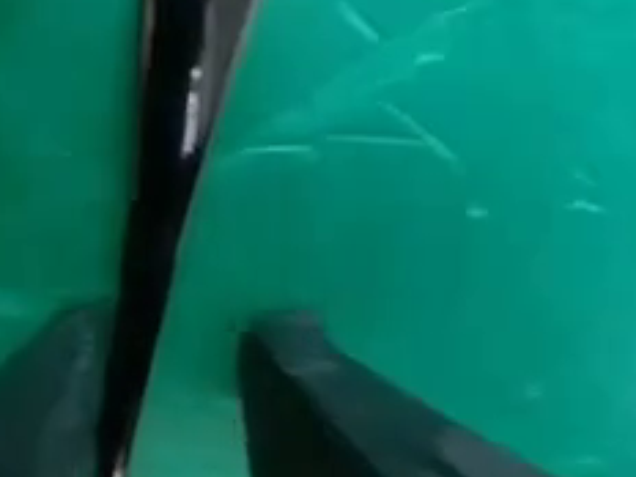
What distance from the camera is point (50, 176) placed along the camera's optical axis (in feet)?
0.299

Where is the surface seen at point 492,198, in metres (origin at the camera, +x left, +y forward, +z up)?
(-0.018, 0.104, 0.005)

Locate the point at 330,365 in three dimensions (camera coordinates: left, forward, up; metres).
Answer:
(-0.001, 0.092, -0.013)

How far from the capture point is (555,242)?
107 millimetres

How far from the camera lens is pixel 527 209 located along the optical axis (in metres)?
0.106

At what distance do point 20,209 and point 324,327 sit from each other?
37 mm

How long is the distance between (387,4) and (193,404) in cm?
4.9

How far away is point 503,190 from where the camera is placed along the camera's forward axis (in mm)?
104

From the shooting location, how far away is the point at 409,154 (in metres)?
0.101

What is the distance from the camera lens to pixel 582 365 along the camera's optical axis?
0.112 m

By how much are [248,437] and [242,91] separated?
39mm

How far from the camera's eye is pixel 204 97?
92 mm

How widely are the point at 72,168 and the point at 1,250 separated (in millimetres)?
12

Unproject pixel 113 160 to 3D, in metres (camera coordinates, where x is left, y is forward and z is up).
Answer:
(0.022, 0.092, 0.008)

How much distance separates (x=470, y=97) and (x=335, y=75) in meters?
0.015

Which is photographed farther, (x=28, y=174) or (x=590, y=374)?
(x=590, y=374)

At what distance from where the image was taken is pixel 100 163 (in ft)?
0.302

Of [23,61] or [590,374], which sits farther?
[590,374]

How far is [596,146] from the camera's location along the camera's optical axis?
10.6 cm

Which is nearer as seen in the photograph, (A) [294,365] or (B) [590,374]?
(A) [294,365]
